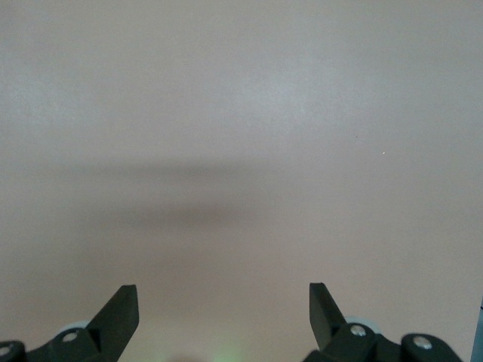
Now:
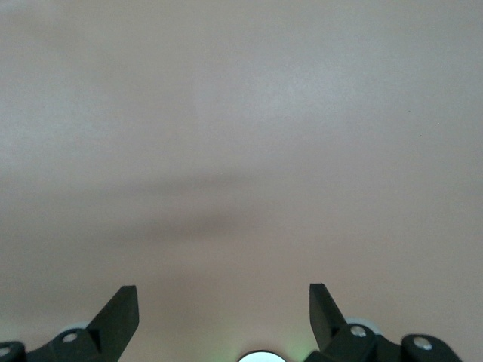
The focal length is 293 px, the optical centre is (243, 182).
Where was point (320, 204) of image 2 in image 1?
[257, 221]
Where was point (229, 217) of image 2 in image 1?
[162, 225]
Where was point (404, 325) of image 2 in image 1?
hidden
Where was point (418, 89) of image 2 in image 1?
[366, 115]
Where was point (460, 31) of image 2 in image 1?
[411, 63]
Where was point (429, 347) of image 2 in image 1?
on the gripper
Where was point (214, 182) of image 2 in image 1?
[149, 187]
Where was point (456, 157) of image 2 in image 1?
[397, 189]
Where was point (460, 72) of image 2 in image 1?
[408, 104]
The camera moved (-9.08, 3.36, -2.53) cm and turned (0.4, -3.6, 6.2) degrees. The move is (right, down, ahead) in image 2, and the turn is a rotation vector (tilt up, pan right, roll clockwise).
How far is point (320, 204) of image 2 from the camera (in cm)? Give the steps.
In image 1: (257, 221)
Lens distortion: small
Without the rotation = (257, 221) rotated by (-0.4, 3.6, -6.2) degrees = (280, 221)
Parallax in x = 280 - 320 = -40 px
Pixels from centre = 280 - 243 = 37 px
Depth = (focal length · move right - pixels from centre · move ahead) / parallax = (293 · (-9.08) - 37 · (-2.53)) / (-40) = (-2660.44 - (-93.61)) / (-40) = -2566.83 / (-40) = 64.2 cm
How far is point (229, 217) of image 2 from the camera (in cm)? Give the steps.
In image 1: (162, 225)
Lens distortion: small
Without the rotation = (162, 225) rotated by (-0.4, 3.6, -6.2) degrees = (187, 234)
Parallax in x = 187 - 229 = -42 px
Pixels from centre = 187 - 243 = -56 px
Depth = (focal length · move right - pixels from centre · move ahead) / parallax = (293 · (-9.08) - (-56) · (-2.53)) / (-42) = (-2660.44 - 141.68) / (-42) = -2802.12 / (-42) = 66.7 cm
